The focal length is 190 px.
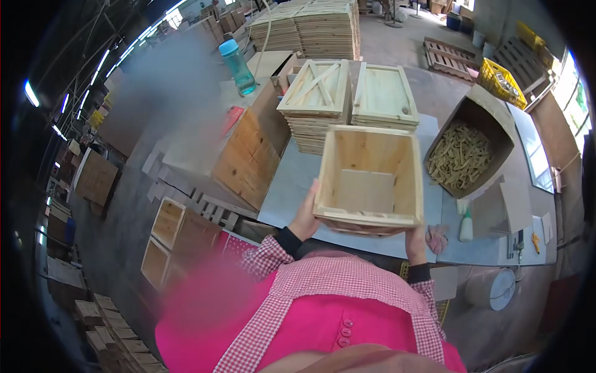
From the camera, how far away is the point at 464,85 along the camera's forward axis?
39.89 inches

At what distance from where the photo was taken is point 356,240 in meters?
0.703

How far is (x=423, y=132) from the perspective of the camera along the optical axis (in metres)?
0.885

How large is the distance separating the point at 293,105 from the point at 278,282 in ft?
1.959

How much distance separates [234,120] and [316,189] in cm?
40.0

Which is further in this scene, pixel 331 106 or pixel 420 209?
pixel 331 106

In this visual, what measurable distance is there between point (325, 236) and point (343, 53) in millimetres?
1522

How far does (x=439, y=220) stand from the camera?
65.7 centimetres

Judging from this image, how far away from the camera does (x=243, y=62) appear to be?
24.35 inches

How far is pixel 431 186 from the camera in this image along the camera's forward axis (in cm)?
72.5

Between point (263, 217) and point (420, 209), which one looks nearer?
point (420, 209)

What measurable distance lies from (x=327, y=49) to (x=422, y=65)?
1.726 metres

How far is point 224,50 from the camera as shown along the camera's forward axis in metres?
0.513

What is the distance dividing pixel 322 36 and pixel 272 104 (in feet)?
3.397

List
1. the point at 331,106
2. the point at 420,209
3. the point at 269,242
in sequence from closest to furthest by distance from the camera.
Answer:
the point at 420,209
the point at 269,242
the point at 331,106

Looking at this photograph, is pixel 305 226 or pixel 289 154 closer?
pixel 305 226

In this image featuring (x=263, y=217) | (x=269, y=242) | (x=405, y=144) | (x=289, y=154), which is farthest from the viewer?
(x=289, y=154)

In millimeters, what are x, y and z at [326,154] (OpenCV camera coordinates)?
(51, -56, 453)

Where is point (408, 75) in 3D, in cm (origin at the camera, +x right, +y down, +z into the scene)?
(75.8, -75.6, 110.6)

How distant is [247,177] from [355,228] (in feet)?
1.470

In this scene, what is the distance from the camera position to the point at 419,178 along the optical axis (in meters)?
0.375

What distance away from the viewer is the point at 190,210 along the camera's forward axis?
86.0cm

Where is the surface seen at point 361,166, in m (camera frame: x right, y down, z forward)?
(0.180, -0.039, 0.598)
